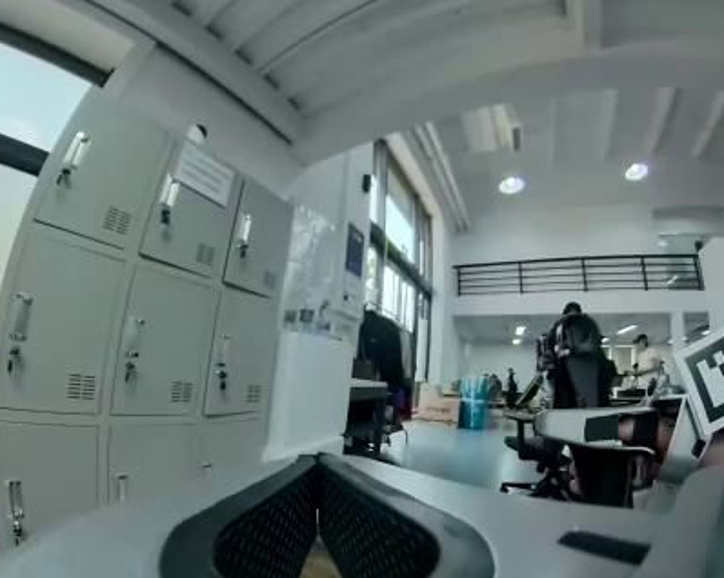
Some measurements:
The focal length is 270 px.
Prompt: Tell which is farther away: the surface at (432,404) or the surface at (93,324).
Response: the surface at (432,404)

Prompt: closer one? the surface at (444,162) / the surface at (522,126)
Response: the surface at (522,126)

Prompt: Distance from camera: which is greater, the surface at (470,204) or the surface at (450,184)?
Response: the surface at (470,204)

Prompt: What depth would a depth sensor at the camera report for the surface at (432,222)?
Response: 21.8 ft

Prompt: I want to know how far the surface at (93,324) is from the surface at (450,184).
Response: 20.8 ft

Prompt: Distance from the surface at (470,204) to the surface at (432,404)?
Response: 16.0 ft

